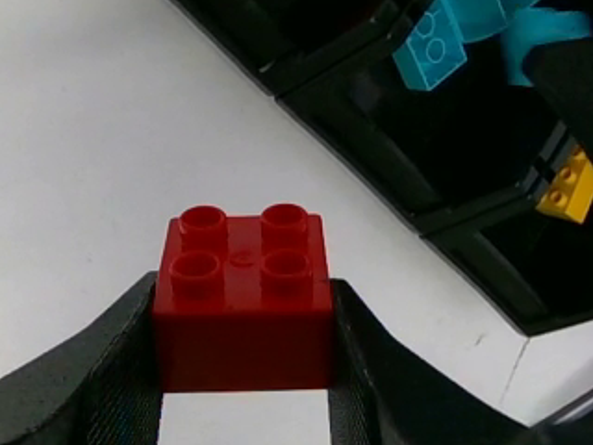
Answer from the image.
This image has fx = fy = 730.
[request] Camera-to-pixel <582, 138> range? Give it in centimeters. Use a full sentence.
[reply] Measured from the camera, pixel <582, 138> is 28.2 cm away.
[request] Pixel <506, 301> or pixel <80, 395>: which one is farther away from the camera? Use a full sentence.
[reply] Of pixel <506, 301> and pixel <80, 395>, the one sitting further away is pixel <506, 301>.
[request] whats closer to the camera pixel <49, 310> or pixel <243, 369>
Use a full sentence.
[reply] Between pixel <243, 369> and pixel <49, 310>, the nearer to the camera turns out to be pixel <243, 369>.
[request] From where this photo was taken, how far away is pixel <282, 345>? Give it in centimeters. Use a full sentence.
[reply] The z-distance from the camera to pixel <282, 345> is 13.1 cm.
[request] the depth at pixel <495, 334>? Give it in centimeters. Use a full sentence.
[reply] The distance from the camera to pixel <495, 334> is 49.5 cm.
